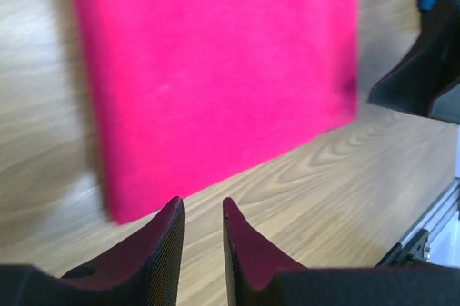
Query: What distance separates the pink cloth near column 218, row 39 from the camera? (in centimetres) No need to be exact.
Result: ~21 cm
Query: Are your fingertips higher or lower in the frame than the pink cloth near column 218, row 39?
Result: lower
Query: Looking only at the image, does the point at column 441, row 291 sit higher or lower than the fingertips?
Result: lower
